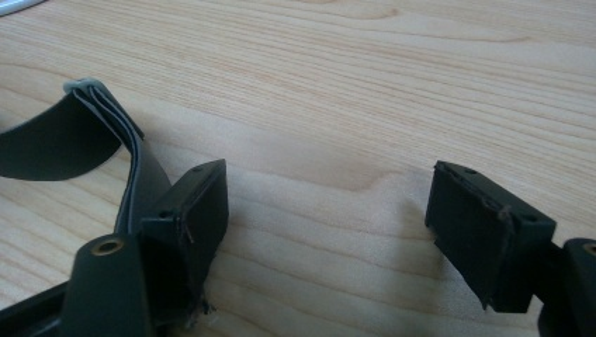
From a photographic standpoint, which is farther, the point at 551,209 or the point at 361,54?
the point at 361,54

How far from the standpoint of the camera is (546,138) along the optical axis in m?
0.124

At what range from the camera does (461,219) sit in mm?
78

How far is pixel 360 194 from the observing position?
0.367 ft

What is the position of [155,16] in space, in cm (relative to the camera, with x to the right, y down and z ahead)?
(-7.6, -8.1, 16.2)

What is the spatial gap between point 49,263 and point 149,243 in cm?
7.0

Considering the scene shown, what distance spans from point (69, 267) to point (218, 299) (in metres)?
0.051

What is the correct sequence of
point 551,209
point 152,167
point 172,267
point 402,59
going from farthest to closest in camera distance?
point 402,59
point 551,209
point 152,167
point 172,267

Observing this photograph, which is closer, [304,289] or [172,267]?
[172,267]

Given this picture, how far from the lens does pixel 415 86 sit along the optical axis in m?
0.137

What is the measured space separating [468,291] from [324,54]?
115 millimetres

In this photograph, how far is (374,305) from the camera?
0.094 metres

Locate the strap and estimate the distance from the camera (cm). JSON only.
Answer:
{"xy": [69, 141], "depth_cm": 10.2}

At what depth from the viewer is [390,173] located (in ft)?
0.380

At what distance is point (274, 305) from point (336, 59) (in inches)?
4.35

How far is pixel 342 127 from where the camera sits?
0.127m

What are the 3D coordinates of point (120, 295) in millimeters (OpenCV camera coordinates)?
(-26, 19, 45)

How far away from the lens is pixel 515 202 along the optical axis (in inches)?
2.67
